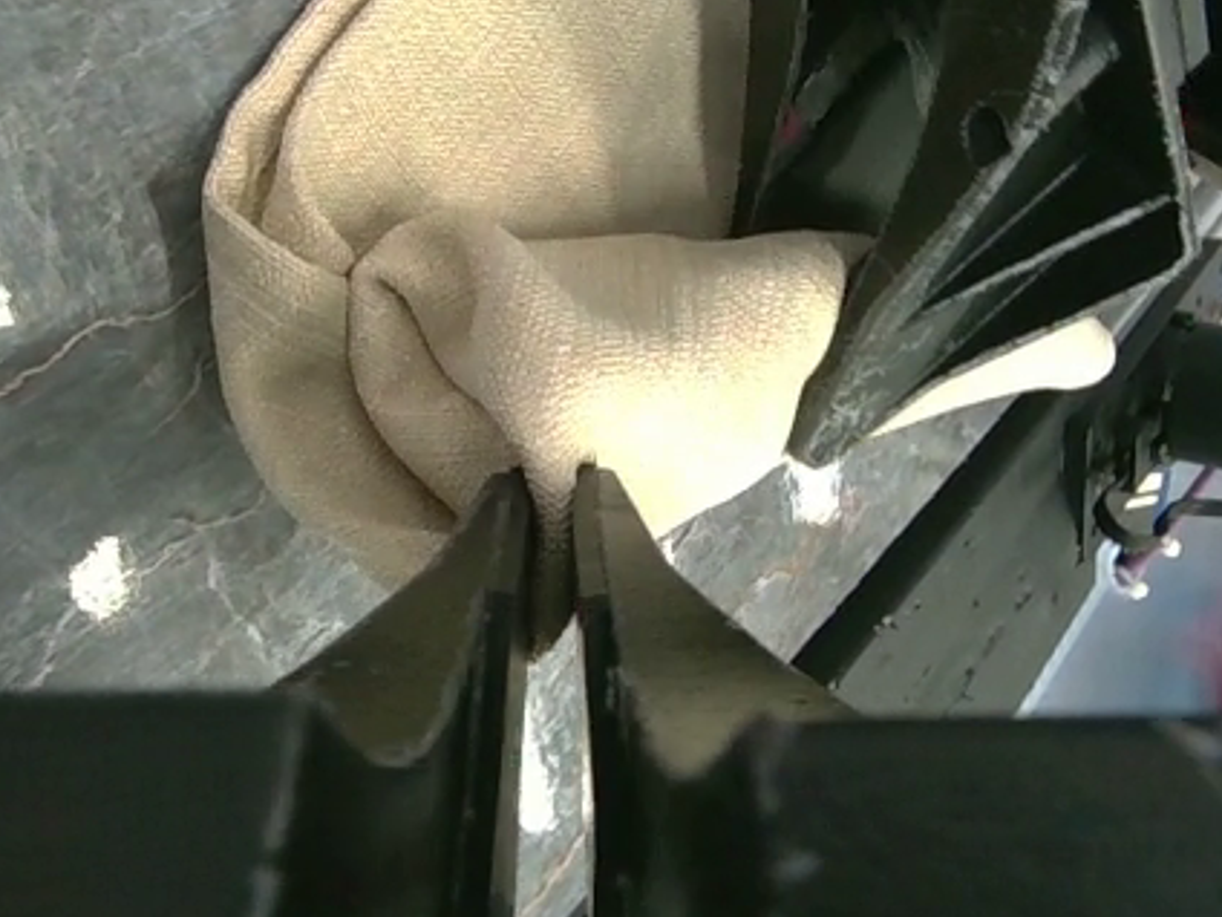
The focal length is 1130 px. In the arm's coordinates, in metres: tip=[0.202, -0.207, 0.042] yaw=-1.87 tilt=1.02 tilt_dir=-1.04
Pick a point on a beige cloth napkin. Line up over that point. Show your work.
Beige cloth napkin: at (474, 272)
Where the gripper would land: (374, 445)
Offset right in the picture ≈ 0.001 m
Offset up in the picture ≈ 0.028 m
Picture right, in the arm's axes = (cos(yaw), sin(yaw)) = (cos(-1.87), sin(-1.87)) = (-0.295, -0.956)
Picture up, in the arm's axes = (-sin(yaw), cos(yaw)) = (0.956, -0.295)
Move = offset right · picture right + offset up · picture up = 0.001 · (-0.295, -0.956) + 0.028 · (0.956, -0.295) = (0.026, -0.009) m
Target = tip + move = (0.202, -0.207) + (0.026, -0.009) = (0.228, -0.216) m
Distance to move = √(0.026² + (-0.009)²) = 0.028 m
Already lined up (within 0.02 m)? 0.028 ≥ 0.02, so no
